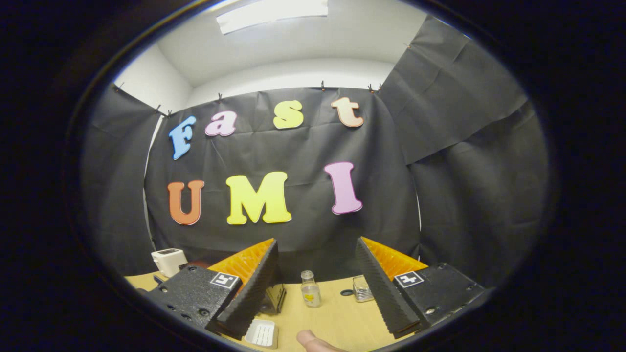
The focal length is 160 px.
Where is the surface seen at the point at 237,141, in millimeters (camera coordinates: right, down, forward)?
(-462, -266, 852)

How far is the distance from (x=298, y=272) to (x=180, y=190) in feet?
2.853

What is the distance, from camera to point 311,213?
2.524 feet

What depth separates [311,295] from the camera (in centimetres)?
37.0

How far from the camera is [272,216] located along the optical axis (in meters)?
0.757

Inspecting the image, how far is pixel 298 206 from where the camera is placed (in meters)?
0.784

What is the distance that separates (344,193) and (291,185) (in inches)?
11.08

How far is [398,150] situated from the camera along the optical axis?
0.866m

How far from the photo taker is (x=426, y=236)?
63.7cm

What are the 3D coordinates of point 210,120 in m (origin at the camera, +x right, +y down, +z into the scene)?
(-0.726, -0.471, 0.857)

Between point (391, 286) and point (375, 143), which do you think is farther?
point (375, 143)

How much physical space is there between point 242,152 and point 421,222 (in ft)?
3.657

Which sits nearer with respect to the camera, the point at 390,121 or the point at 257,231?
the point at 257,231

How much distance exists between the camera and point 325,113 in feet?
3.125

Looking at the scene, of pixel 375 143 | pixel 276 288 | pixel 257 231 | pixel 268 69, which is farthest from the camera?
pixel 268 69

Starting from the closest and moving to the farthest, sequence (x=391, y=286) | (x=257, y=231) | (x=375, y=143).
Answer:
1. (x=391, y=286)
2. (x=257, y=231)
3. (x=375, y=143)

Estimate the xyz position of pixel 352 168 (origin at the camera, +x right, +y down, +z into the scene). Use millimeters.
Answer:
(215, -66, 842)

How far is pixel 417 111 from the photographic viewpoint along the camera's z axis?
2.160 ft

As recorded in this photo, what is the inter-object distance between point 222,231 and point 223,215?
4.03 inches

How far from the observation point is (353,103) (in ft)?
3.214

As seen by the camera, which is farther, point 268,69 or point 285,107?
point 268,69

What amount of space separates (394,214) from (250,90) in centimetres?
147.0

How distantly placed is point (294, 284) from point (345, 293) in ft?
0.914
